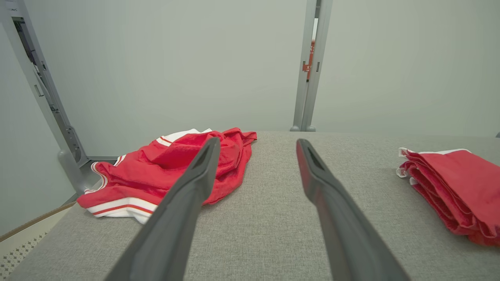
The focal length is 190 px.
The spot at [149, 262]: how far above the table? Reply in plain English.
Its height is 6.4 in.
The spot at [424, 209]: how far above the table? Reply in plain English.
Its height is 0.0 in.
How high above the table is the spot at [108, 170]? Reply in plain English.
It's 0.8 in up.
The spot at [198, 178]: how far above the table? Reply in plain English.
Its height is 6.4 in.
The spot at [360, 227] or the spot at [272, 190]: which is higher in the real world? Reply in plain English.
It's the spot at [360, 227].
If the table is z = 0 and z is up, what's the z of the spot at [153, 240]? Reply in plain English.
Its height is 6.4 in.
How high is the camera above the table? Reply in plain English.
It's 8.6 in up.
